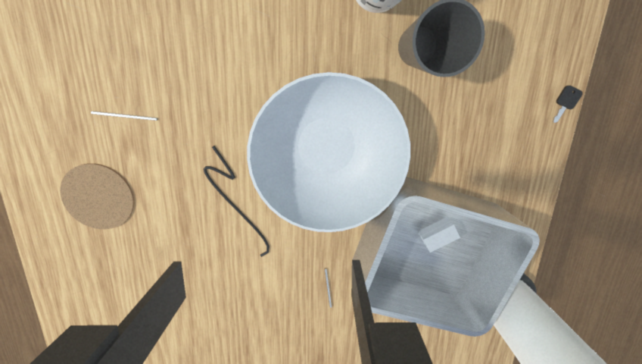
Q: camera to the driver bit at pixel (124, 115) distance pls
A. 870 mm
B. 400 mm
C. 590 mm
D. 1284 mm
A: B
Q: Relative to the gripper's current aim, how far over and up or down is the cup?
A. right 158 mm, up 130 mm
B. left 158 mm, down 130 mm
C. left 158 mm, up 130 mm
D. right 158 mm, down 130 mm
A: A
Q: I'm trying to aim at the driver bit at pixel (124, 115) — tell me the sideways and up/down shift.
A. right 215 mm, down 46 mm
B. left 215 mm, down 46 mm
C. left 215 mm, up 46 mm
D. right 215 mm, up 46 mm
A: C
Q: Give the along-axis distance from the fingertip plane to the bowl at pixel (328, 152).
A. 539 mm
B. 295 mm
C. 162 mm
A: B
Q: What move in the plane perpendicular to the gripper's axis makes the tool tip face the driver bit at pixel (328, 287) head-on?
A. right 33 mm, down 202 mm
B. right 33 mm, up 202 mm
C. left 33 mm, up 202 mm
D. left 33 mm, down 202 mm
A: A
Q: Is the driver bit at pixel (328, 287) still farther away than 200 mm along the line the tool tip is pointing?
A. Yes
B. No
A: A
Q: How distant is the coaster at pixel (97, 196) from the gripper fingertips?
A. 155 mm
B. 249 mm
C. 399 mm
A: C
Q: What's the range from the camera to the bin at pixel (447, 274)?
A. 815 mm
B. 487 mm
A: B
